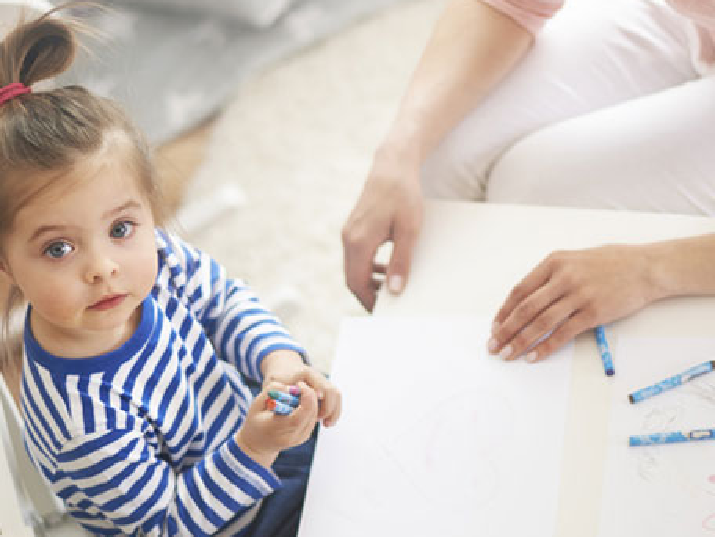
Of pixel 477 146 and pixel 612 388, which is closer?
pixel 612 388

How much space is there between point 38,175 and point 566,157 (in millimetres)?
568

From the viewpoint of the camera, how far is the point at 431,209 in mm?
1192

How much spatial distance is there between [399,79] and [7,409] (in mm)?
1189

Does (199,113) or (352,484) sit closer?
(352,484)

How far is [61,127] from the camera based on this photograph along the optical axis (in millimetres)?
1040

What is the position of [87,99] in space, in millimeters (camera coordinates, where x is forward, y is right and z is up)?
(1080, -230, 144)

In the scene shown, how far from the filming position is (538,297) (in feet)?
3.40

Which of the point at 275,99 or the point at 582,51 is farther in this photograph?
the point at 275,99

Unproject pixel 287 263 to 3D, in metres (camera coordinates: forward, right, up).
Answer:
(1.96, -0.11, 0.01)

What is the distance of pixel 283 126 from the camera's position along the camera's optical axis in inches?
85.5

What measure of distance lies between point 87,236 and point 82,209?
0.02 metres

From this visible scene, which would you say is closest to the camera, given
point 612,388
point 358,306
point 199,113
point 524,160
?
point 612,388

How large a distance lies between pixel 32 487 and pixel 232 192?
34.4 inches

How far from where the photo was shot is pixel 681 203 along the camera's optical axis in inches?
50.3

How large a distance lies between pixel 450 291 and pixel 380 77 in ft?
3.77

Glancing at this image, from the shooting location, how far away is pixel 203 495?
1069 millimetres

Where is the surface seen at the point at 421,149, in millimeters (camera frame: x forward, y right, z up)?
(1308, 66, 124)

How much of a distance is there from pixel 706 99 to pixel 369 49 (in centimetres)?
102

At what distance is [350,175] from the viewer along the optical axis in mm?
2069

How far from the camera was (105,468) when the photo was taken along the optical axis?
1.06 meters

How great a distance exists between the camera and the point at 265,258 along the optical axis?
77.9 inches

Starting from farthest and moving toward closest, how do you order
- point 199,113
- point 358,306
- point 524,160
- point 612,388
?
1. point 199,113
2. point 358,306
3. point 524,160
4. point 612,388
